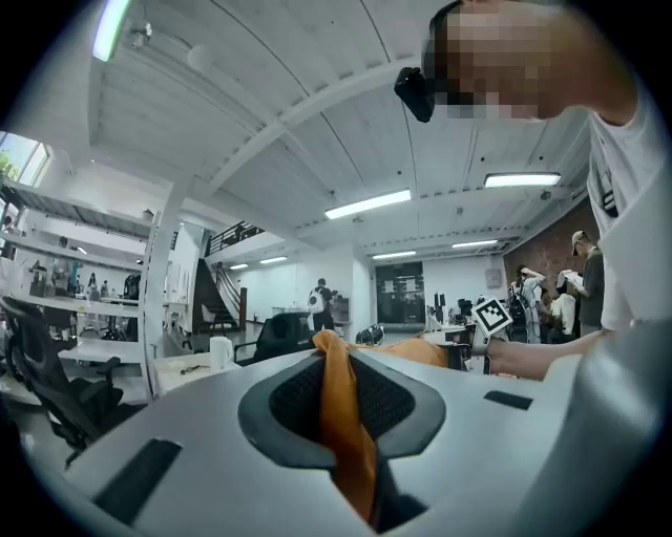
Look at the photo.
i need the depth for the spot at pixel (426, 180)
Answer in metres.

2.01

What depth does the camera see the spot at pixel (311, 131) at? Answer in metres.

1.36

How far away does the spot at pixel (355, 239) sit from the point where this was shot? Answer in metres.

4.35

